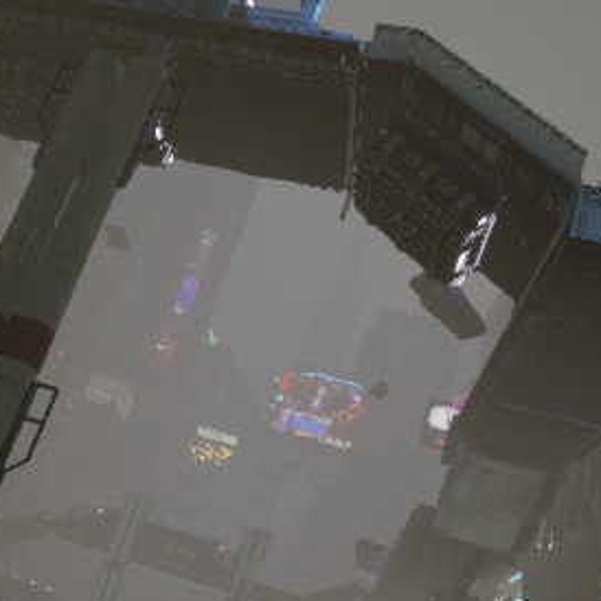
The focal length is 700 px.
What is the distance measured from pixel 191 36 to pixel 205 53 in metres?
0.69

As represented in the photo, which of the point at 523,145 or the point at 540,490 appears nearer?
the point at 523,145

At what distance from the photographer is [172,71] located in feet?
73.2

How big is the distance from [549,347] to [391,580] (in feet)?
121

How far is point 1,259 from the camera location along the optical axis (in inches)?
671

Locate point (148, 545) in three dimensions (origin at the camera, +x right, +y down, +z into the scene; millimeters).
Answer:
(-16919, 27113, 72759)

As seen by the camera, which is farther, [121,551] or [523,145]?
[121,551]

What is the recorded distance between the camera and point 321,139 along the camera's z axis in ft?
78.3

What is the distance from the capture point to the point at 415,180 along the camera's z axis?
21.0 meters

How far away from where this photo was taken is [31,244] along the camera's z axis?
682 inches

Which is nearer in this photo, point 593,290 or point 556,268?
point 556,268

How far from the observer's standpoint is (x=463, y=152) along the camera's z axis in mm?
21277

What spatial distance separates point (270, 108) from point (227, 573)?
59.7 meters

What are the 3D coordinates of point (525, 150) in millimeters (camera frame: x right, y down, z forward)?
(5547, -3478, 19710)

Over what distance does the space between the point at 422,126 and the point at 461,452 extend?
19199 mm

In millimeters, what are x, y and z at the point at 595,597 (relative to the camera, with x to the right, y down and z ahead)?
(16905, 17212, 39400)

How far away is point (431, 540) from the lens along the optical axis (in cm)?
3785

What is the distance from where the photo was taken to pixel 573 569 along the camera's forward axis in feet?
147

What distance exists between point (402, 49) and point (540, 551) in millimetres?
40632

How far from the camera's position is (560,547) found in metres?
49.7

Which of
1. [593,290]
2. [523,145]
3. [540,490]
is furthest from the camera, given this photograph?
[540,490]

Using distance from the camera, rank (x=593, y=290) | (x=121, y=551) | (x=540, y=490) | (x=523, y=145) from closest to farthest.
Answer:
(x=523, y=145)
(x=593, y=290)
(x=540, y=490)
(x=121, y=551)

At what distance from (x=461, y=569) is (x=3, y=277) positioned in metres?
33.0
